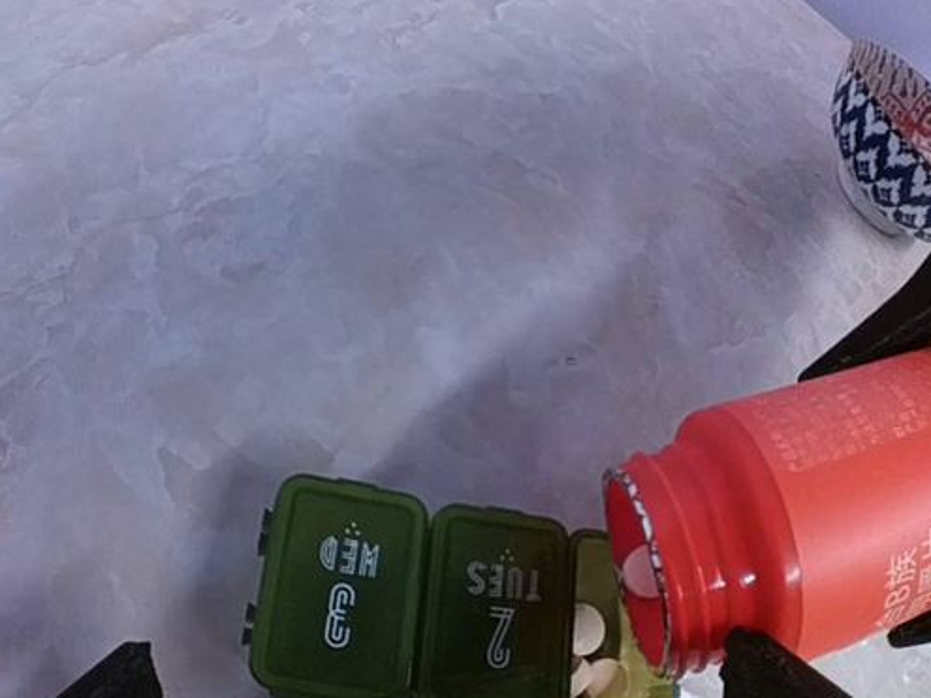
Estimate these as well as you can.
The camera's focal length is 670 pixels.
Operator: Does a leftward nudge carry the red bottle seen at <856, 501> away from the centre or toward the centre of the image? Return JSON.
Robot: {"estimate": "toward the centre"}
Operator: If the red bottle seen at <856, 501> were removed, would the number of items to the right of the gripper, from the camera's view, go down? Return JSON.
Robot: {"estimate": "yes"}
